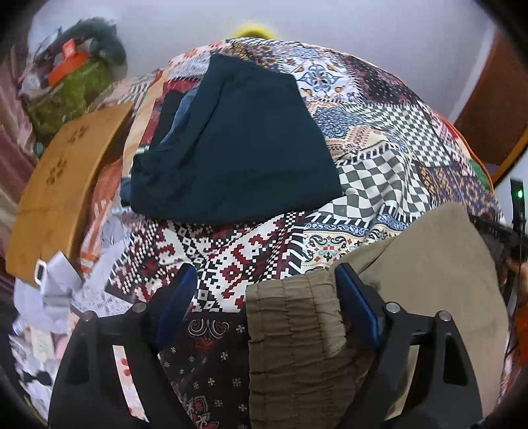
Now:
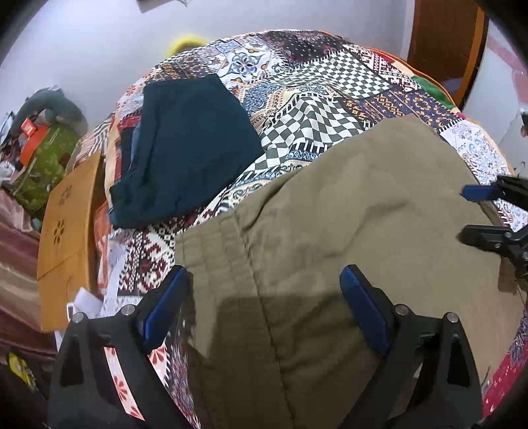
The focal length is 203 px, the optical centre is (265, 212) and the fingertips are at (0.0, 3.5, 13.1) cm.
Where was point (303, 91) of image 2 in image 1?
[390, 140]
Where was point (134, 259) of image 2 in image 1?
[138, 253]
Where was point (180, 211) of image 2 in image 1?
[214, 218]
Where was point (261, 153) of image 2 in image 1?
[340, 194]
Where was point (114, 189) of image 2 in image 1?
[141, 159]
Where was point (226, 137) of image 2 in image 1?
[297, 153]
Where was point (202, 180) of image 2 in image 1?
[253, 191]
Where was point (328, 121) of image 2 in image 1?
[408, 187]
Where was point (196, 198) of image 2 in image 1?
[240, 210]
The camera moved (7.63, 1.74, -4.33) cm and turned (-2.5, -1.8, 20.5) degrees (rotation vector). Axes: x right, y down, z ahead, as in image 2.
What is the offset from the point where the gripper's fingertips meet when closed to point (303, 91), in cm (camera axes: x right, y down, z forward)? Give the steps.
Match in image 1: (390, 140)
Lens distortion: too large to triangulate
Estimated depth ~ 26.5 cm
Right of the camera ~ 5.8 cm
Down from the camera ~ -18.4 cm
Offset = (right, down, depth) - fingertips = (5.8, -18.4, 26.5) - (0.0, 3.5, 13.1) = (5.8, -21.9, 13.4) cm
Between the fingers? no
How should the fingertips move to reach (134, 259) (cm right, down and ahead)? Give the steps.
Match in image 1: (138, 253)
Lens distortion: too large to triangulate
Estimated depth ~ 25.1 cm
Right of the camera ~ -19.4 cm
Down from the camera ~ 7.0 cm
Offset = (right, down, depth) - fingertips = (-19.4, 7.0, 25.1) - (0.0, 3.5, 13.1) = (-19.4, 3.5, 12.0) cm
Between the fingers? no
